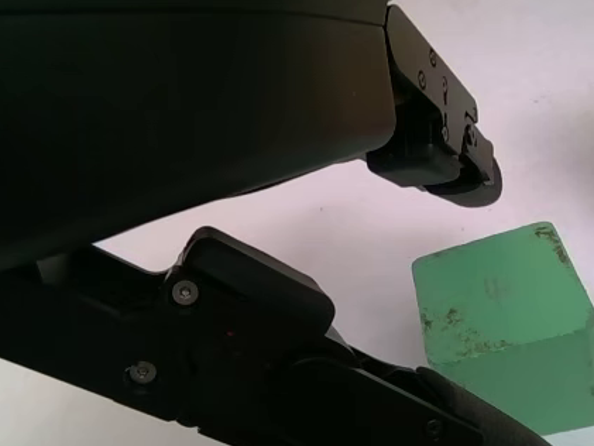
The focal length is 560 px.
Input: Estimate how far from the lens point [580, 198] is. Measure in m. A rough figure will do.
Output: 0.25 meters
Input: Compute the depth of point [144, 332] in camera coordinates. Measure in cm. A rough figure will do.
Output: 8 centimeters
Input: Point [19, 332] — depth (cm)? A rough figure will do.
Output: 8 centimeters
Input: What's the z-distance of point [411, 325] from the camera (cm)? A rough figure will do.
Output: 24 centimeters
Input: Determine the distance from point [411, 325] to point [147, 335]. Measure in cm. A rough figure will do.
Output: 17 centimeters
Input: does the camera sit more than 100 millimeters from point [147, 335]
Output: no
